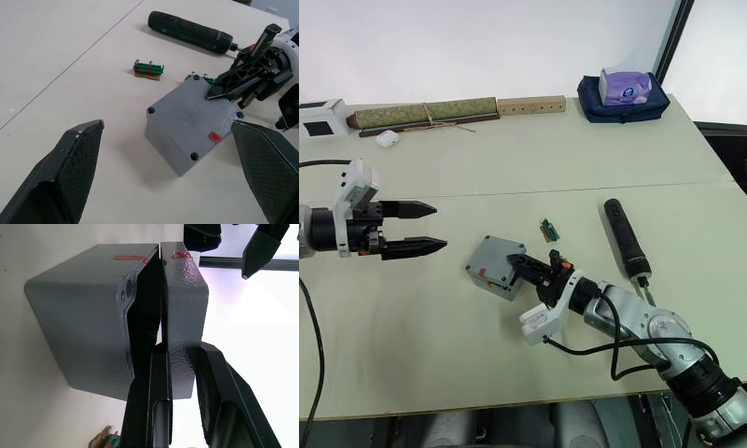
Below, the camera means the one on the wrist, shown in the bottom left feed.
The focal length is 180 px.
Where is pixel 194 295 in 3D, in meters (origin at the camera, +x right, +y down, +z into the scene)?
(0.018, -0.016, 0.070)

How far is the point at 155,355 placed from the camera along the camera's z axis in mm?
80

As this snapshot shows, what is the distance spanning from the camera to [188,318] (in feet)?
0.246

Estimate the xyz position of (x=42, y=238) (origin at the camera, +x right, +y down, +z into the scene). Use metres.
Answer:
(-0.047, -0.044, 0.082)

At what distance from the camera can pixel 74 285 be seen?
0.225 feet

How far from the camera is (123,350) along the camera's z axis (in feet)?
0.264

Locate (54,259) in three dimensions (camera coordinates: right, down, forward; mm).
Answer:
(-46, -38, 91)

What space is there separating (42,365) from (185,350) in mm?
71

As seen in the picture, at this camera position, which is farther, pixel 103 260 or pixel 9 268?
pixel 103 260

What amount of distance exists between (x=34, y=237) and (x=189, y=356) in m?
0.085

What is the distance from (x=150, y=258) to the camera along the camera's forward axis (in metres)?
0.105

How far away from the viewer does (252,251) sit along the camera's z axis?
186 millimetres

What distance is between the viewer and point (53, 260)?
89 mm

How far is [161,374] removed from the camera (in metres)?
0.067

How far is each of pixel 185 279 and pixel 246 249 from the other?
0.493ft

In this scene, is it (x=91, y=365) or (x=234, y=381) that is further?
(x=91, y=365)

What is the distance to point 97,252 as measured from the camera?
106mm

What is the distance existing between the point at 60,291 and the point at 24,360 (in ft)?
0.120

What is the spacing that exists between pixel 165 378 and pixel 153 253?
0.265 feet

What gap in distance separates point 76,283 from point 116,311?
1.8 cm

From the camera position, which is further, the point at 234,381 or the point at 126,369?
the point at 126,369
